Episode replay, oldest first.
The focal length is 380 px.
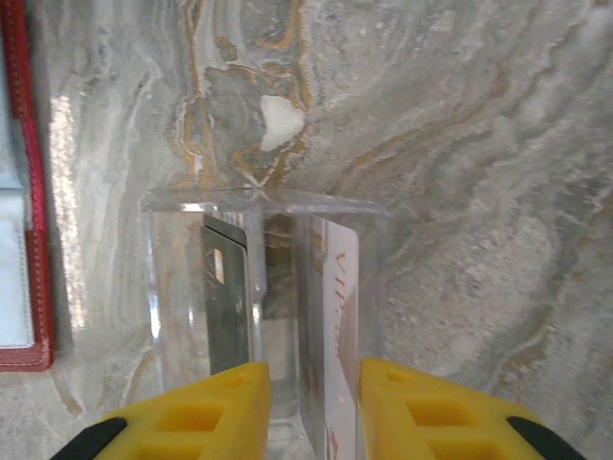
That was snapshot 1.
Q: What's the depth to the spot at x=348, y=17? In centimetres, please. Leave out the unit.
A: 14.4
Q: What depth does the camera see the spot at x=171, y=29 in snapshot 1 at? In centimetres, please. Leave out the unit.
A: 14.1
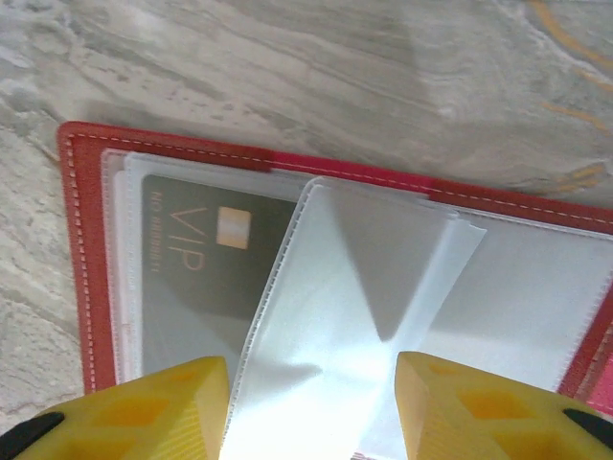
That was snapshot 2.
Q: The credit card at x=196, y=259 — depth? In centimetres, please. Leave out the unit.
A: 11.3
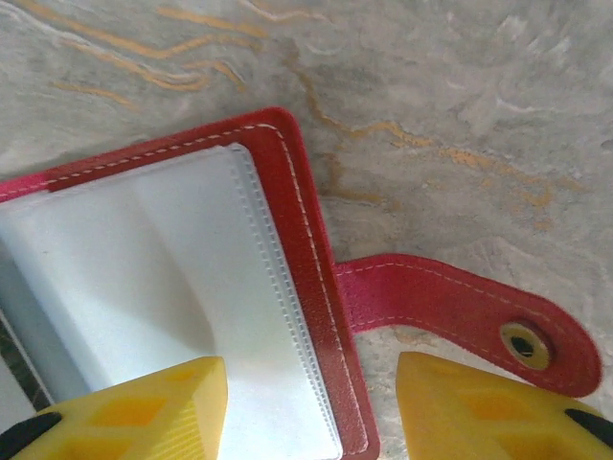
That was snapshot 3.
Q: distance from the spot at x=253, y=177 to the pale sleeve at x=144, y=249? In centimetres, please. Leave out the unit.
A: 3.3
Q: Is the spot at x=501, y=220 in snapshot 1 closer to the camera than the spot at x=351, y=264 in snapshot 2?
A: no
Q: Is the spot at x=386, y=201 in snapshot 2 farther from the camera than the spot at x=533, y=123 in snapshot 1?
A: no
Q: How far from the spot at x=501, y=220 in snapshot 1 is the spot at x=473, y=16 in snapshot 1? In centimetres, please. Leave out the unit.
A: 8.4
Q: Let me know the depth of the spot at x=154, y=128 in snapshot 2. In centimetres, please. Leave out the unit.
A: 10.4
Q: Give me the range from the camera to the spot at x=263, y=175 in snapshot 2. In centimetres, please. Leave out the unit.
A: 10.3
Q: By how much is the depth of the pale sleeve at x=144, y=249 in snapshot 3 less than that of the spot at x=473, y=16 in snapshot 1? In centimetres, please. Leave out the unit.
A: 5.4
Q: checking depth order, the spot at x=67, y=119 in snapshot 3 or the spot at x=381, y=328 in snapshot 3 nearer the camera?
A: spot at x=67, y=119 in snapshot 3
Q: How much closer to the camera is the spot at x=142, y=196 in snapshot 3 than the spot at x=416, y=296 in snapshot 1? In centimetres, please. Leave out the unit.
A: 7.5
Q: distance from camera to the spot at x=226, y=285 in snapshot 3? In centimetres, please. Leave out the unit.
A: 9.6
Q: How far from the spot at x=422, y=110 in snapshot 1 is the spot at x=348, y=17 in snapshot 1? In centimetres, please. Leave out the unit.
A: 4.7
